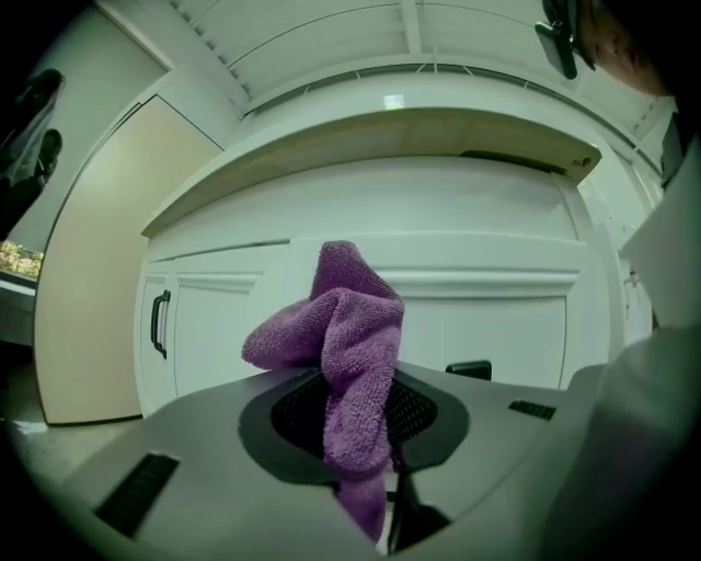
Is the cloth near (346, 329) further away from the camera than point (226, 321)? no
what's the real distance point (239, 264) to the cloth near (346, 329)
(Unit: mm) 158 millimetres
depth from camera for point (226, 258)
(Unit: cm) 17.4 centimetres
